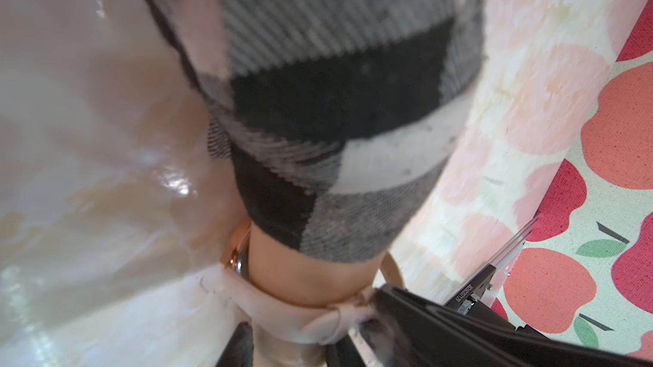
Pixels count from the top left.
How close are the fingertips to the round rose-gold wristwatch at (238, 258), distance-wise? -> Distance from the claw tips to the round rose-gold wristwatch at (238, 258) is estimated at 3.0 centimetres.
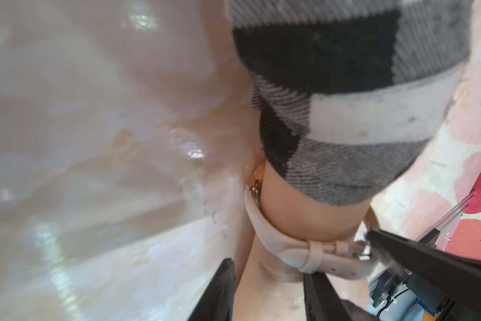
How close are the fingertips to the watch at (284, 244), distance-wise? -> Distance from the claw tips to the watch at (284, 244) is estimated at 1.8 centimetres.
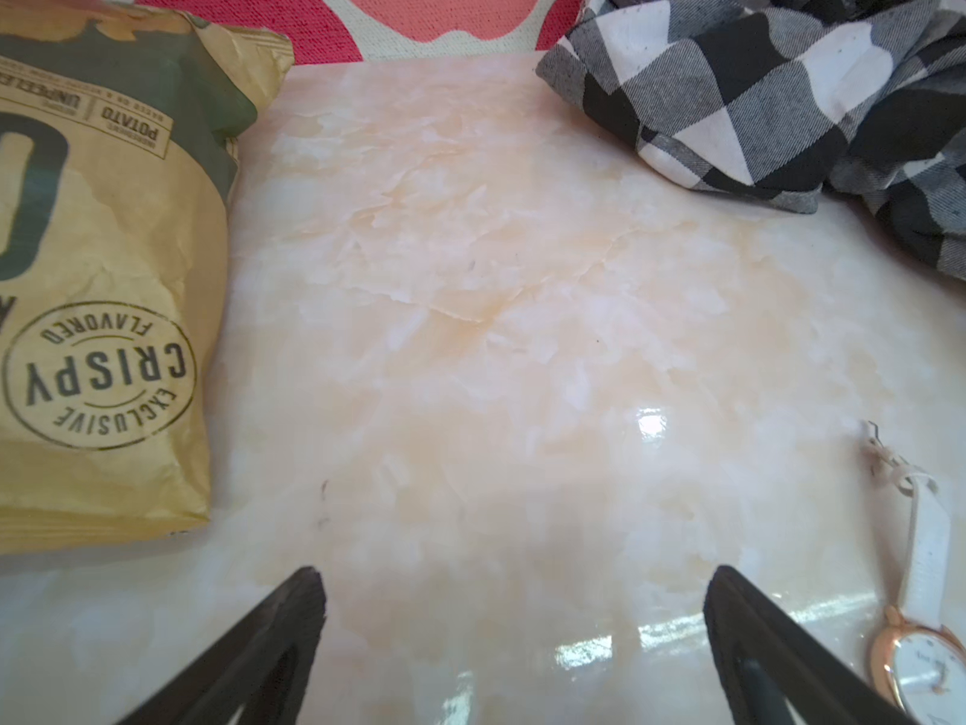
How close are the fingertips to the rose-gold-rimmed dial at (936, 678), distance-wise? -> Distance from the claw tips to the rose-gold-rimmed dial at (936, 678) is estimated at 13.2 centimetres.
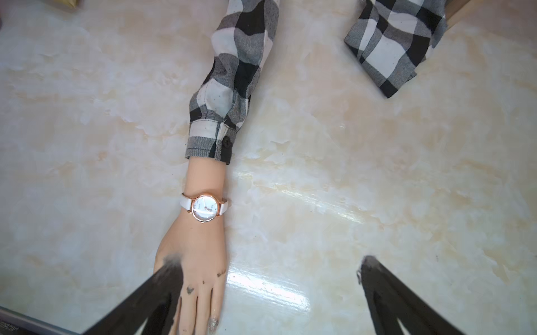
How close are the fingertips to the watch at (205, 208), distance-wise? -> Distance from the claw tips to the watch at (205, 208) is estimated at 14.6 centimetres.
